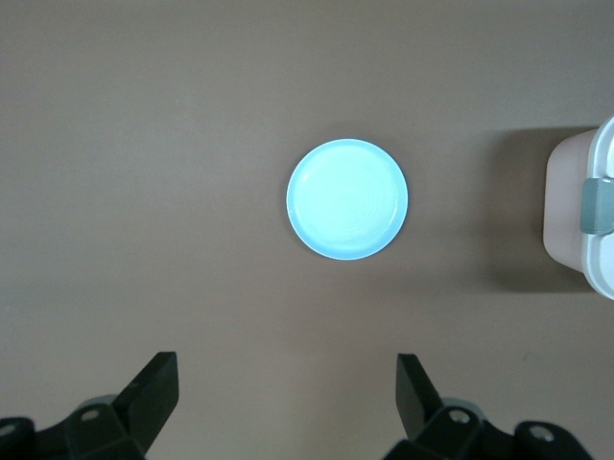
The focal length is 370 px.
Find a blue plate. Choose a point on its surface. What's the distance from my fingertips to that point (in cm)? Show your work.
Where the fingertips would meet: pixel (286, 374), depth ≈ 16.4 cm
Blue plate: pixel (348, 196), depth ≈ 58.2 cm
Ahead = object depth - fingertip depth = 58.2 - 16.4 = 41.8 cm
Right of the fingertips ≈ 7.1 cm
Down from the fingertips ≈ -12.0 cm
Straight-line distance = sqrt(ahead^2 + right^2 + down^2) = sqrt(41.8^2 + 7.1^2 + (-12.0)^2) = 44.1 cm
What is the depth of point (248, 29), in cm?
56.3
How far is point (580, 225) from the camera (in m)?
0.44
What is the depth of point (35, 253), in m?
0.62
